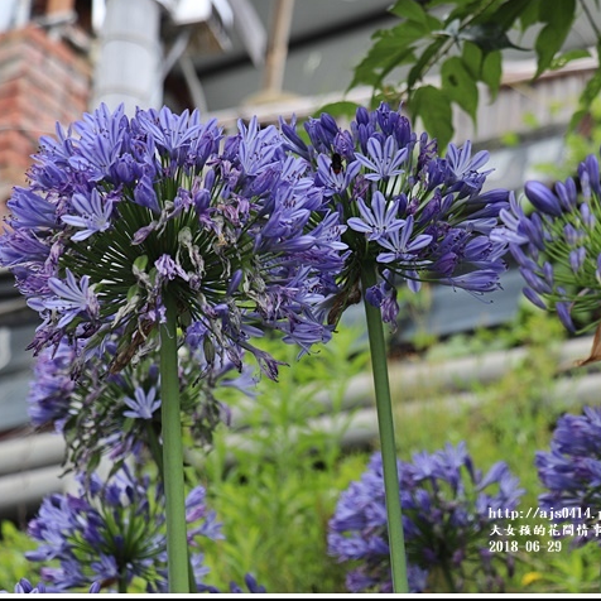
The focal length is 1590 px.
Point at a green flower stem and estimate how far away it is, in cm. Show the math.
Location: (385, 436)
Opposite edges: (368, 264), (403, 592)
Apparent size = sqrt((403 - 368)**2 + (592 - 264)**2) = 330 px
True size ~ 18.6 cm
Depth = focal length * true size / apparent size = 1590 * 18.6 / 330 = 89.6 cm
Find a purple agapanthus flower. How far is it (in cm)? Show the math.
Location: (171, 236)
Opposite edges: (6, 219), (342, 254)
Apparent size = sqrt((342 - 6)**2 + (254 - 219)**2) = 338 px
True size ~ 19.0 cm
Depth = focal length * true size / apparent size = 1590 * 19.0 / 338 = 89.4 cm
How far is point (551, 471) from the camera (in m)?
1.107
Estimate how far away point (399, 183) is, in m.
0.962
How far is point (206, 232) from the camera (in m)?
0.900
